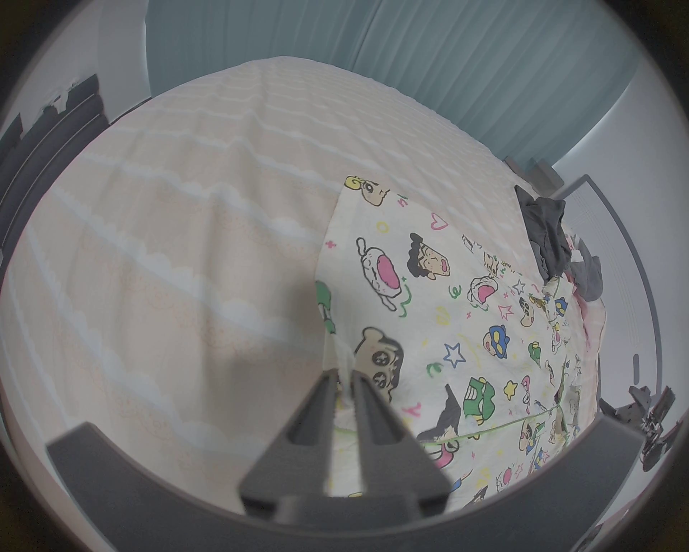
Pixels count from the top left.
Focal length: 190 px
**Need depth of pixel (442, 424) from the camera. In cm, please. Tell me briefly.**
The z-distance from the camera to pixel (442, 424) is 9.6 cm.

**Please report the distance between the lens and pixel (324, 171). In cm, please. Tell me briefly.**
Relative to the camera, pixel (324, 171) sits at a depth of 19.0 cm.

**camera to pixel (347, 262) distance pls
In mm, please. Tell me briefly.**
The estimated depth of pixel (347, 262) from the camera is 136 mm.

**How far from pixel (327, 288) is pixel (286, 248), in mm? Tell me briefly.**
distance from pixel (286, 248) to pixel (327, 288) is roughly 45 mm

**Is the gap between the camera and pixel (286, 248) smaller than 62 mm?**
no

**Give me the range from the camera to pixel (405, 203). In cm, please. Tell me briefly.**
The range from the camera to pixel (405, 203) is 17.9 cm.

